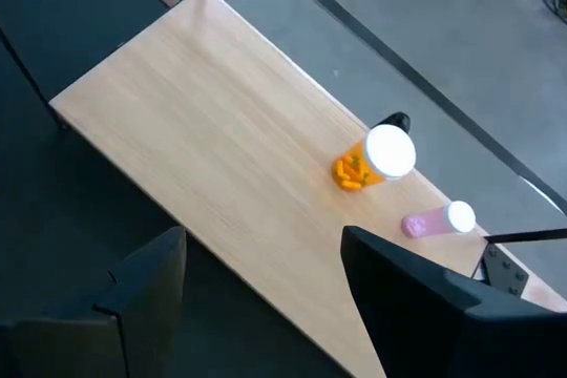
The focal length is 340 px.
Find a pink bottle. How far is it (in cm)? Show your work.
Location: (436, 219)
Edges: (403, 222), (475, 216)
Apparent size = sqrt((475 - 403)^2 + (222 - 216)^2) = 72 px
Real size: about 6.3 cm
Distance = focal length * real size / apparent size = 340 * 6.3 / 72 = 29.8 cm
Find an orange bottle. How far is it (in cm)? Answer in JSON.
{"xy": [375, 159], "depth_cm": 27.1}
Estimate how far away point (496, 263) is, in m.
0.376
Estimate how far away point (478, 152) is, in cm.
152.6
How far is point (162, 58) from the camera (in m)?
0.324
